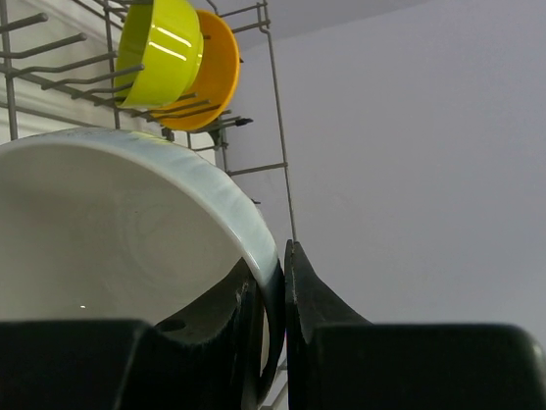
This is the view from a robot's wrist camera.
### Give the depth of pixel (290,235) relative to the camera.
68.1 centimetres

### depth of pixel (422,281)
60.5 centimetres

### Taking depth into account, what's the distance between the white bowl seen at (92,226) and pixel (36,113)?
22.3 centimetres

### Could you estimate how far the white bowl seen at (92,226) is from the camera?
15.8 centimetres

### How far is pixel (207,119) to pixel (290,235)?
33.8 centimetres

